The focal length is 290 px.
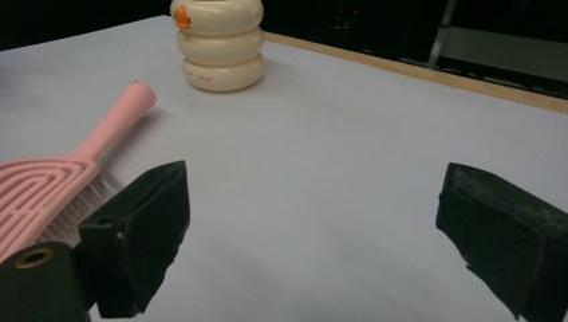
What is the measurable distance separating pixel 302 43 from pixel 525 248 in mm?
548

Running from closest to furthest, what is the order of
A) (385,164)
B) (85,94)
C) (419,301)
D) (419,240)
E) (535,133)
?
(419,301)
(419,240)
(385,164)
(535,133)
(85,94)

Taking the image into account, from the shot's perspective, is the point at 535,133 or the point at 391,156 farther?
the point at 535,133

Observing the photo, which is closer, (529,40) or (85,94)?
(85,94)

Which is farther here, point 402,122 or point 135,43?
point 135,43

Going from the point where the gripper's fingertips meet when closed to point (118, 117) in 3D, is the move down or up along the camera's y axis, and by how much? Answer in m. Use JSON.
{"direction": "up", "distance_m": 0.044}

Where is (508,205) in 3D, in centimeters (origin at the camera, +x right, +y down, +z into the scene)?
(5.0, 1.0, 6.4)

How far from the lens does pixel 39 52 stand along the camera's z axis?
45.6 centimetres

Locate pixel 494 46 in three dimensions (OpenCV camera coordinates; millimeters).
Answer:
(989, -535, 1352)

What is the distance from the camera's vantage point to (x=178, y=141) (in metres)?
0.273

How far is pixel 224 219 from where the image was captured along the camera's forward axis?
0.665 ft

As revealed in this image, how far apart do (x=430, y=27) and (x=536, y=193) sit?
64.37 inches

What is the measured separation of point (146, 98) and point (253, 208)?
0.161 m

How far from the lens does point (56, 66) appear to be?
1.361 ft

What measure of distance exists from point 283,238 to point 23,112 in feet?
1.065

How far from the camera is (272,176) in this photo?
0.237m

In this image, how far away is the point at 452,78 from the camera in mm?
398

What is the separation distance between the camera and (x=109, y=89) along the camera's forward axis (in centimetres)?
35.8

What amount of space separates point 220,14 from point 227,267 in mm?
245

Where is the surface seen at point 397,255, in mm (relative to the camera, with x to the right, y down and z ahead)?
(71, 59, 181)

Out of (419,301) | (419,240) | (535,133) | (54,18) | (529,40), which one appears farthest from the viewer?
(529,40)

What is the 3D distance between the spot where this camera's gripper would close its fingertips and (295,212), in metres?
0.100

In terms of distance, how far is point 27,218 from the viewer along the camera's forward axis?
0.157m

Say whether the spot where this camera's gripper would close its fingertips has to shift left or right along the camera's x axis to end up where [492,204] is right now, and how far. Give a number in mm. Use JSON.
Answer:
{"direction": "right", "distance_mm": 40}

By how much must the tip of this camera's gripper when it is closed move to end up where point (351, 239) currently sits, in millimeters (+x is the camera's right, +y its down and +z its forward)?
(36, 45, 77)

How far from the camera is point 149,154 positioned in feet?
0.845

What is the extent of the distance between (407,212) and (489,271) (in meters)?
0.144
